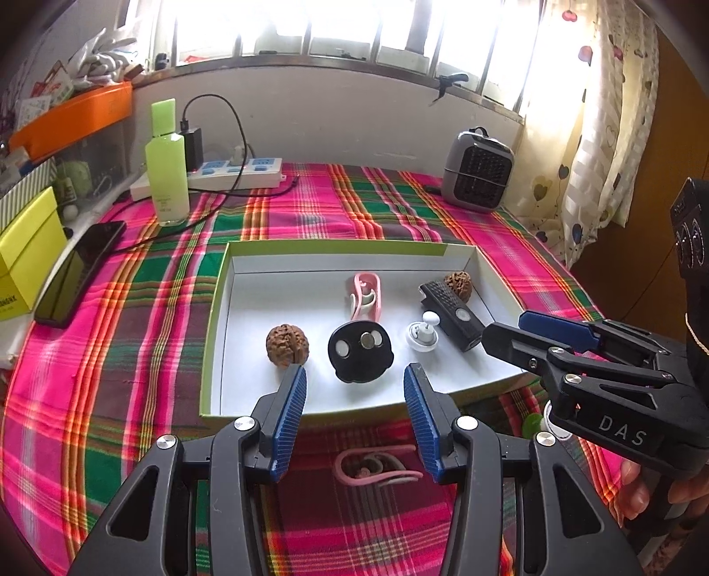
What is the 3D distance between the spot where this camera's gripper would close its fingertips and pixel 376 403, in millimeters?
51

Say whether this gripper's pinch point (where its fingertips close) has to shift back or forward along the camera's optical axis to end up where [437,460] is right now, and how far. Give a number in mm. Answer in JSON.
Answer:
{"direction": "back", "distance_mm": 64}

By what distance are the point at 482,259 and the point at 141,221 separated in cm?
42.0

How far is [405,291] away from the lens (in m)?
0.246

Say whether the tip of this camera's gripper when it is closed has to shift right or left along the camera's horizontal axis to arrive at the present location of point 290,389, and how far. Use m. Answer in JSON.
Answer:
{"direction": "left", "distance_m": 0.024}

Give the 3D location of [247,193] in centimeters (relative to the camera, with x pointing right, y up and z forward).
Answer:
(-15.1, 15.2, 34.4)

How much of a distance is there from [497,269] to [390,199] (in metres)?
0.190

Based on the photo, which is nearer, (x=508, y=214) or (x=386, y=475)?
(x=386, y=475)

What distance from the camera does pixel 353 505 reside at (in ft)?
0.398

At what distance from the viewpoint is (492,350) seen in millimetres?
134

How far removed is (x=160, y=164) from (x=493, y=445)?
351 mm

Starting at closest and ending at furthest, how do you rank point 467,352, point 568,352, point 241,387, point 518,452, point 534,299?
point 518,452, point 568,352, point 241,387, point 467,352, point 534,299

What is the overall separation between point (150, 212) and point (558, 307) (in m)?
0.560

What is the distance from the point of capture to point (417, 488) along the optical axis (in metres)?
0.132

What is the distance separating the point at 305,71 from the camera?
38.9cm

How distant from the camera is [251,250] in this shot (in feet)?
0.700

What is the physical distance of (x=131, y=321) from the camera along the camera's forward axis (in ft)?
0.568

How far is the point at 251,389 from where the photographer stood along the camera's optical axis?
159 mm

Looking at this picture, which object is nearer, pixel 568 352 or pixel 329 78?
pixel 568 352

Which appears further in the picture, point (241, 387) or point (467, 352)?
point (467, 352)

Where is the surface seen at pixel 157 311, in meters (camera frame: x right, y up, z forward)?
(-0.165, -0.009, 0.187)

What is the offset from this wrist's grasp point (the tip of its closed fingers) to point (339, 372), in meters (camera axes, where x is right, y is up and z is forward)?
(-0.009, -0.009, 0.033)

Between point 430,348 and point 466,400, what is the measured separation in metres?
0.047

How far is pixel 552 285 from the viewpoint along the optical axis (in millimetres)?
311

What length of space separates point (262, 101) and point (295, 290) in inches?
17.78

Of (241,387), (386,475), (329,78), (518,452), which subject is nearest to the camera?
(518,452)

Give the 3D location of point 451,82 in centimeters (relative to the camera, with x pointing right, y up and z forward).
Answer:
(22.0, 49.5, 44.2)
